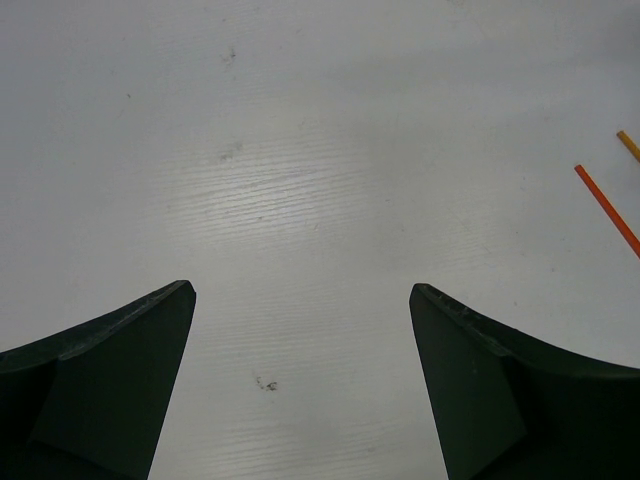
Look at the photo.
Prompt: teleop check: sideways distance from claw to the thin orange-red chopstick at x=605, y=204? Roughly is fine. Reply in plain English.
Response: With respect to the gripper tips, the lateral displacement of the thin orange-red chopstick at x=605, y=204 is 9 in to the right.

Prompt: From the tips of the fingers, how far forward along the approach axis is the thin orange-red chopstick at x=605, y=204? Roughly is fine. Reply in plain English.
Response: For the fingertips to be even with the thin orange-red chopstick at x=605, y=204, the arm must advance 5 in.

